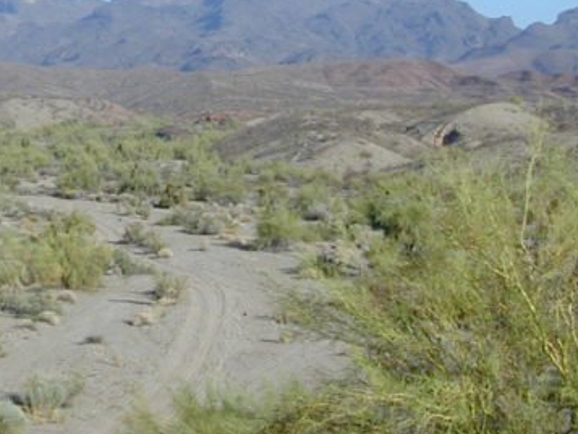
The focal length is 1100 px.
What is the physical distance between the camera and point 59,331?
2286 cm

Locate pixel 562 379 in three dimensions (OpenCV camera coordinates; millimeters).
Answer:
(2062, 1222, 8767)

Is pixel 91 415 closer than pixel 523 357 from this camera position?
No

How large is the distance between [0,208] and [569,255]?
34187 mm

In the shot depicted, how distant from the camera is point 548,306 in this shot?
29.4 feet

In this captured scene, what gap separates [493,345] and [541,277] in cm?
70

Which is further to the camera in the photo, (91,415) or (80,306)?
(80,306)

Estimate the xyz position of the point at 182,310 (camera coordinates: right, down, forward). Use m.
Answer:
(-2.48, 2.15, 25.53)

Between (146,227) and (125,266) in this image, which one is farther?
(146,227)

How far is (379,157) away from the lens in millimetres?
58501

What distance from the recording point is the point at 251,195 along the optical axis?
162 ft

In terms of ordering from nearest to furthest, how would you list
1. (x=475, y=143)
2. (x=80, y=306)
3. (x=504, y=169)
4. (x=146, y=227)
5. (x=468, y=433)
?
(x=468, y=433) → (x=504, y=169) → (x=80, y=306) → (x=146, y=227) → (x=475, y=143)

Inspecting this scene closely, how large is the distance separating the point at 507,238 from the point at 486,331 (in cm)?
77

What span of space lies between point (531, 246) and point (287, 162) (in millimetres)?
50736

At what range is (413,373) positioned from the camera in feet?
28.8

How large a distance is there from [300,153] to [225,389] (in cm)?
5018

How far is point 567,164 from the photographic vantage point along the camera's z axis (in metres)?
10.6

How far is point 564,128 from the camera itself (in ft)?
193

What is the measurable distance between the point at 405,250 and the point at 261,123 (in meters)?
66.0

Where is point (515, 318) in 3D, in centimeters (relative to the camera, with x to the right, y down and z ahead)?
(174, 77, 885)

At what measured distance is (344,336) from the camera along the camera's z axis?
9.29 m

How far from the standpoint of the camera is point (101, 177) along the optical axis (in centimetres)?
5394

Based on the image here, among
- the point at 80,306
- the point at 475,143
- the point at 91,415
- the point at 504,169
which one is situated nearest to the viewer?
the point at 504,169
